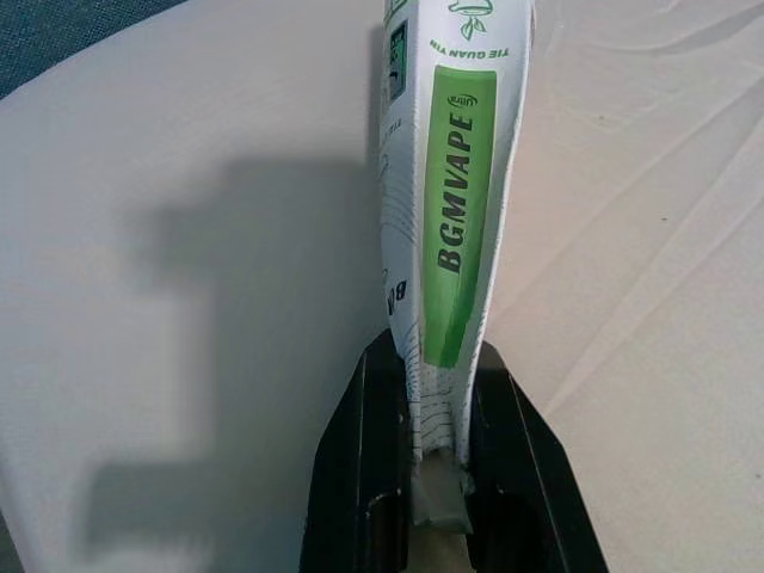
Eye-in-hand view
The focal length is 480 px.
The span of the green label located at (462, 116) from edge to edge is 1.3 centimetres.
